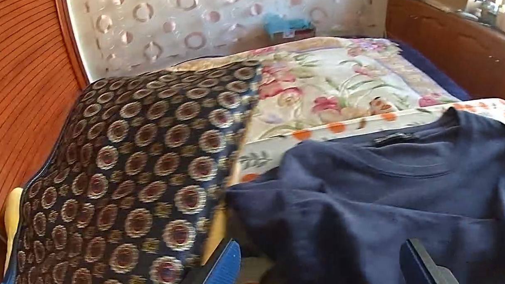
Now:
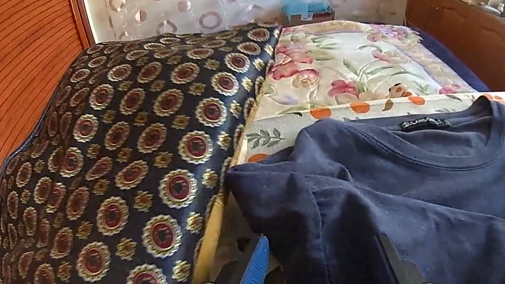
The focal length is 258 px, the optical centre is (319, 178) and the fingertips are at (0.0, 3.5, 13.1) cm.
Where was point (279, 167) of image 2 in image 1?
[268, 185]
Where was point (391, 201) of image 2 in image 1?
[364, 208]
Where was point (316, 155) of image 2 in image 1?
[299, 173]
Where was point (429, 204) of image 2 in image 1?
[399, 208]
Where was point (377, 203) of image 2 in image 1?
[351, 211]
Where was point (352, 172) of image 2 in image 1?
[330, 185]
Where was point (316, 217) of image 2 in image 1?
[299, 224]
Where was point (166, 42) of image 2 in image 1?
[166, 80]
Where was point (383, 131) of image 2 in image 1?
[356, 148]
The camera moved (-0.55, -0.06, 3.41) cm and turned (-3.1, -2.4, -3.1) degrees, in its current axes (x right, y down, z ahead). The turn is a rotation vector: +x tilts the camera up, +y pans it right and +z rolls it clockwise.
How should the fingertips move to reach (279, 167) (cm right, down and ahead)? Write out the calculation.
Same point in image 1: (268, 185)
Lens distortion: small
Without the rotation = (268, 185) rotated by (3.1, 2.4, 3.1) degrees = (279, 169)
Parallax in y = 169 − 167 = 2 px, too small to triangulate
Depth ≈ 14.3 cm
Right of the camera = (x − centre x) × depth ÷ focal length = (279 − 319) × 14.3 ÷ 258 = -2.2 cm
Down from the camera = (y − centre y) × depth ÷ focal length = (167 − 178) × 14.3 ÷ 258 = -0.6 cm
Offset = (right, down, depth) − fingertips = (-2.2, -0.6, 14.3) − (0.0, 3.5, 13.1) = (-2.2, -4.1, 1.2) cm
Would closing now pinch that exact spot? no
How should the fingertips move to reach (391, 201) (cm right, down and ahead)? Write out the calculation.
Same point in image 1: (364, 208)
Lens distortion: too large to triangulate
Depth ≈ 16.4 cm
Right of the camera = (x − centre x) × depth ÷ focal length = (391 − 319) × 16.4 ÷ 258 = 4.6 cm
Down from the camera = (y − centre y) × depth ÷ focal length = (201 − 178) × 16.4 ÷ 258 = 1.5 cm
Offset = (right, down, depth) − fingertips = (4.6, 1.5, 16.4) − (0.0, 3.5, 13.1) = (4.6, -2.0, 3.3) cm
Would closing now pinch that exact spot? no
